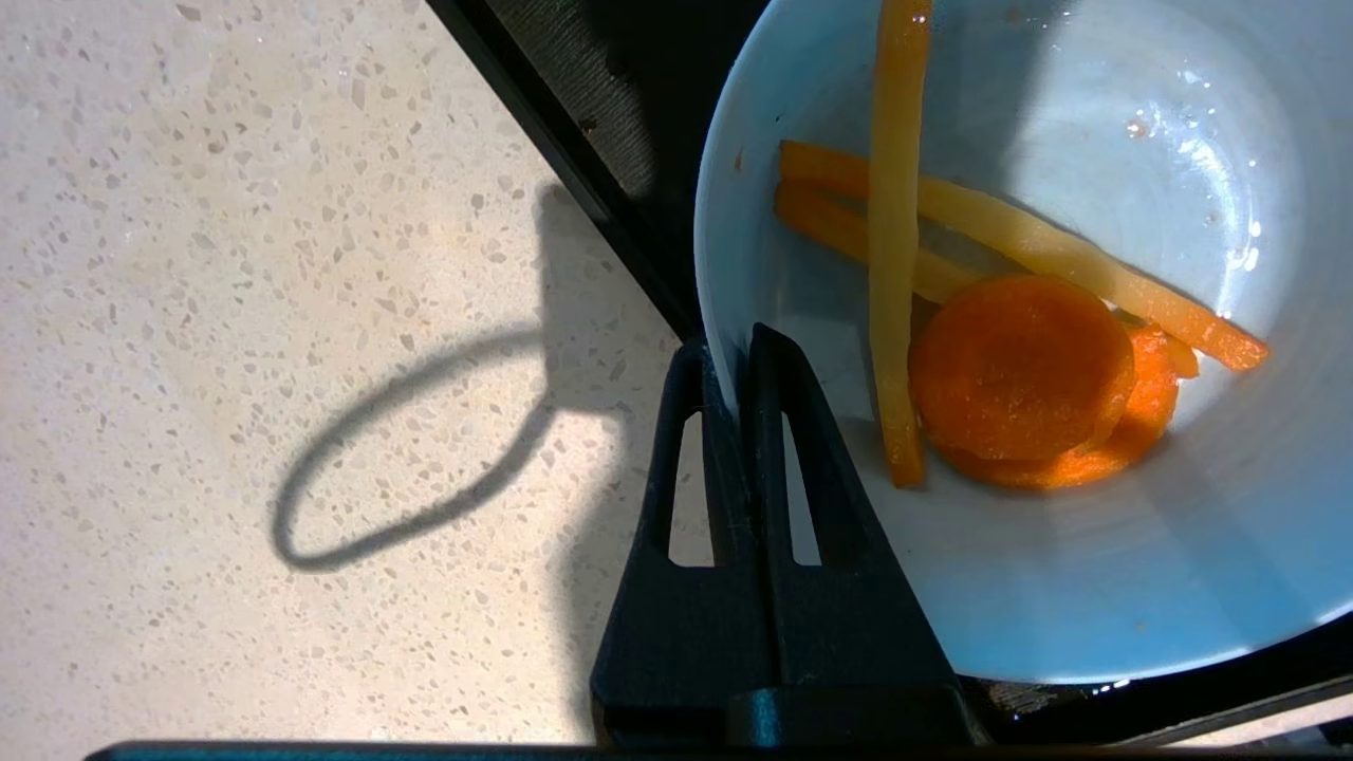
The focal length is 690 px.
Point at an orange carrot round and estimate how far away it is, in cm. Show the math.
Position in the image: (1021, 352)
Edge pixels: (1022, 275), (1022, 459)
Apparent span = 459 - 275 = 184 px
Real span ≈ 3.8 cm
Depth = focal length × real span / apparent span = 690 × 3.8 / 184 = 14.2 cm
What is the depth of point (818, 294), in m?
0.15
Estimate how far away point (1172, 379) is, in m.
0.14
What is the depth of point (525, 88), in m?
0.15
